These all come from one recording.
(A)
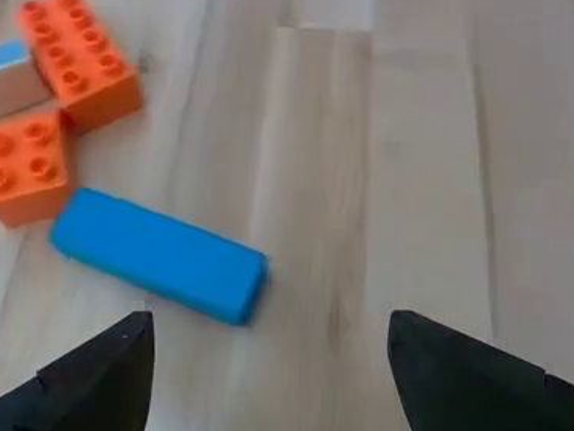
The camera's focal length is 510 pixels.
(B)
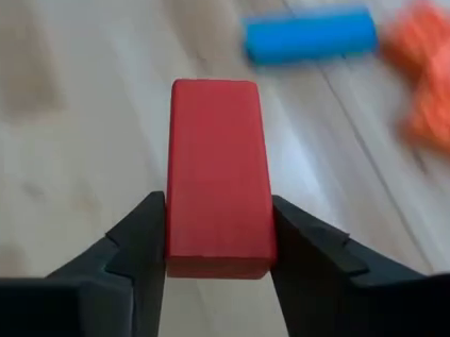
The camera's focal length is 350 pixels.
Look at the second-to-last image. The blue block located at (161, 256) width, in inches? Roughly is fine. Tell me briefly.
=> The blue block located at (161, 256): about 1 inch.
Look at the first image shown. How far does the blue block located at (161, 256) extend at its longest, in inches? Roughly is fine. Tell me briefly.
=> close to 3 inches
